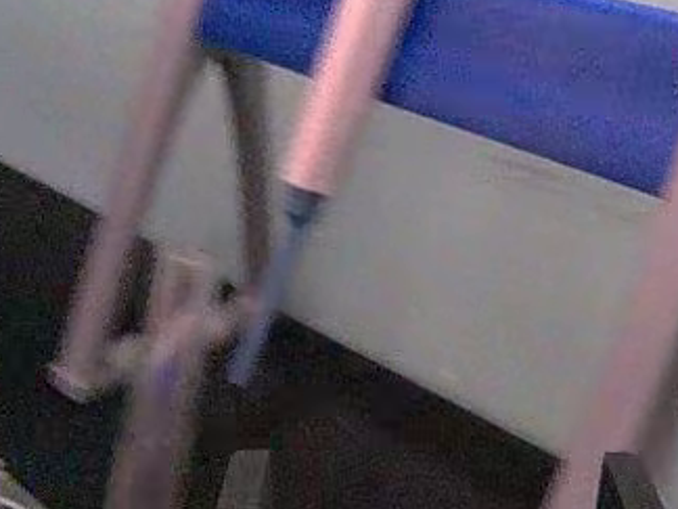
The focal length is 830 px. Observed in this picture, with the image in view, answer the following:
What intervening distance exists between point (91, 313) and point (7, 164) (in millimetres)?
383

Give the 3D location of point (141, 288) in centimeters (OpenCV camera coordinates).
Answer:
(-14.2, 2.4, 61.0)

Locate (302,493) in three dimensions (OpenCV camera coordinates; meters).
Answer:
(-0.018, 0.122, 0.431)

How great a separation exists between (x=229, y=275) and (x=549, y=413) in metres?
0.269

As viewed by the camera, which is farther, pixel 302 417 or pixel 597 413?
pixel 302 417

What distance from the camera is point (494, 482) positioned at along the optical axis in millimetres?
460

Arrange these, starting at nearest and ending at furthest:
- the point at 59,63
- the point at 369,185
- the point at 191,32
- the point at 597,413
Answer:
the point at 597,413
the point at 191,32
the point at 369,185
the point at 59,63

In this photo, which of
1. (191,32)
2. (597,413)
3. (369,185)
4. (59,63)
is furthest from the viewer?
(59,63)

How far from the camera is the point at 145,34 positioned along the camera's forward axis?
0.646 m

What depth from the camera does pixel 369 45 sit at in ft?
1.130

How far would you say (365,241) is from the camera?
55.3 cm

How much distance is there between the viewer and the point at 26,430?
44.7 cm

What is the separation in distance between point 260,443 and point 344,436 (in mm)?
49

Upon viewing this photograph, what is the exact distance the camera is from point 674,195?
0.954 feet

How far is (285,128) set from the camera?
0.576 meters

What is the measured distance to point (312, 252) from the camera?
582mm

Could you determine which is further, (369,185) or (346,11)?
(369,185)

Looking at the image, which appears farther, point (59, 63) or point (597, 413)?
point (59, 63)

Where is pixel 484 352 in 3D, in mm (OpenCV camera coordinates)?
(92, 62, 516)

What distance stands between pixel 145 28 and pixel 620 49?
1.429 feet

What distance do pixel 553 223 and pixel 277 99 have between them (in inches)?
8.54

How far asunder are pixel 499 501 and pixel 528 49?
0.246 m

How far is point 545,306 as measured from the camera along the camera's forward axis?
484 mm
